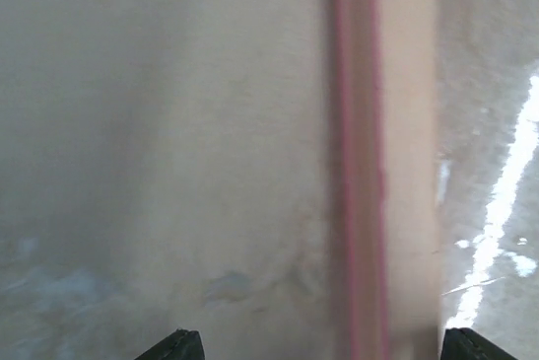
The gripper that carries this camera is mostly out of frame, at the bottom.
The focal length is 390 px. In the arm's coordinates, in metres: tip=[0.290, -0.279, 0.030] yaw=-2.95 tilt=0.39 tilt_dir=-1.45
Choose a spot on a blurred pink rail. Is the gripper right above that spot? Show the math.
Blurred pink rail: at (357, 226)
Going straight down, the gripper lands at: (320, 326)
Error right in the picture ~ 0.011 m
Error up in the picture ~ 0.029 m
Picture right, in the arm's axes = (cos(yaw), sin(yaw)) = (cos(-2.95), sin(-2.95)) = (-0.982, -0.190)
Picture up, in the arm's axes = (-sin(yaw), cos(yaw)) = (0.190, -0.982)
Move = error right * picture right + error up * picture up = 0.011 * (-0.982, -0.190) + 0.029 * (0.190, -0.982) = (-0.005, -0.031) m
Target = tip + move = (0.290, -0.279) + (-0.005, -0.031) = (0.285, -0.310) m
Distance to move = sqrt((-0.005)**2 + (-0.031)**2) = 0.031 m
Lined up (within 0.02 m)? 0.031 >= 0.02, so no
